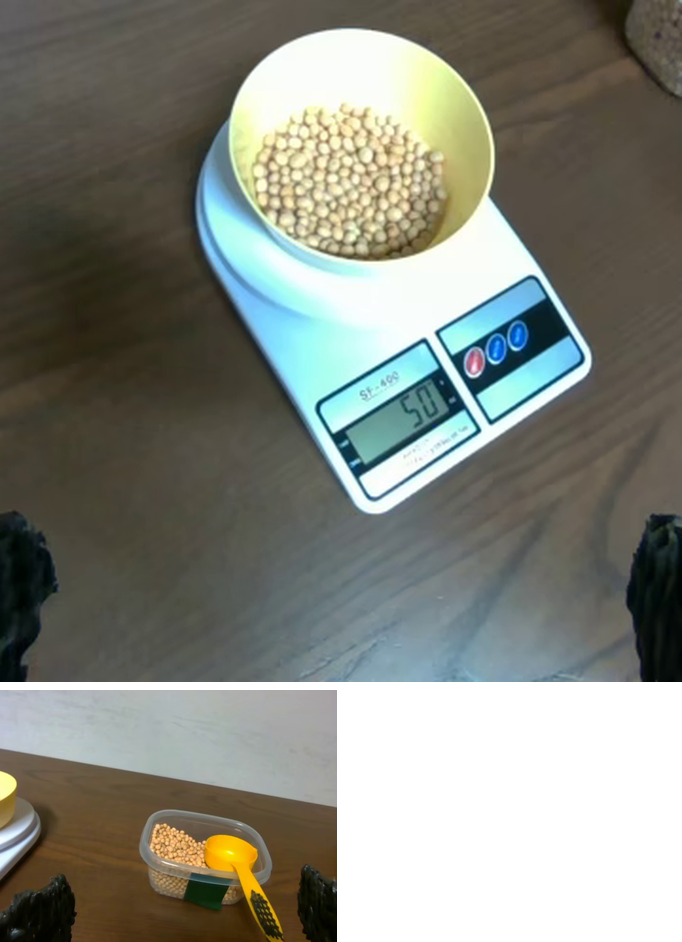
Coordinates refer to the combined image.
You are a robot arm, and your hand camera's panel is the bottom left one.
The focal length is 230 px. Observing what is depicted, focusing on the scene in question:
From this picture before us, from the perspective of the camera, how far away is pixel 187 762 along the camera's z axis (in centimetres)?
59.6

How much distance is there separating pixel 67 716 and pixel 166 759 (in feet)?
0.843

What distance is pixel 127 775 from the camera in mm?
584

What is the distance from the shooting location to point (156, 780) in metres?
0.587

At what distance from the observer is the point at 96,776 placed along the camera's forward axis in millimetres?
556

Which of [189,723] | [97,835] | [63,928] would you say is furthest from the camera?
[189,723]

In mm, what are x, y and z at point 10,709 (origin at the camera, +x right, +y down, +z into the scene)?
(-371, -253, 550)

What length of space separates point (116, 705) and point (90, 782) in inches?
7.55

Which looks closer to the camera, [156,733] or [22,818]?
[22,818]

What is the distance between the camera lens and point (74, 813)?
0.414 metres

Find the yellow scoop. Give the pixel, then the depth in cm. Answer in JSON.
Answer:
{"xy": [230, 852], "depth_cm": 29.3}

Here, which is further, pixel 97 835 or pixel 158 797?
pixel 158 797

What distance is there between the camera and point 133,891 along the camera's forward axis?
291mm

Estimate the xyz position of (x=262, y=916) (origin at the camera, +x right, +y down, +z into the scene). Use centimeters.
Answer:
(8.1, 8.7, 19.2)

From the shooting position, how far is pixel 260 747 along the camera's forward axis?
22.30 inches

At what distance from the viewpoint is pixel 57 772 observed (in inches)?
21.33

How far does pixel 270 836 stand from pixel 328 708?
0.353m

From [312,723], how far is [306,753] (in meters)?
0.072

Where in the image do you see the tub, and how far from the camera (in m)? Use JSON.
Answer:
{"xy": [150, 841], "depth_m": 0.276}
